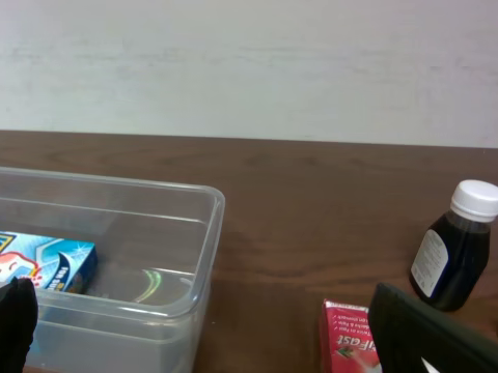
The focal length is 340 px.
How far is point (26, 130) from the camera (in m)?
0.644
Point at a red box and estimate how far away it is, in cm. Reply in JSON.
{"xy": [349, 356], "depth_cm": 22.1}
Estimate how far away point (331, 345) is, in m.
0.229
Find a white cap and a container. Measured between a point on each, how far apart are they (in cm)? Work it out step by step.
White cap: at (478, 197), depth ≈ 24.4 cm
Container: at (123, 327), depth ≈ 19.1 cm
Gap across the image ≈ 25.7 cm
Depth gap = 24.4 - 19.1 = 5.3 cm
Distance = √(gap across the image² + depth gap²) = √(25.7² + 5.3²) = 26.2 cm
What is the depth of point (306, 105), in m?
0.553
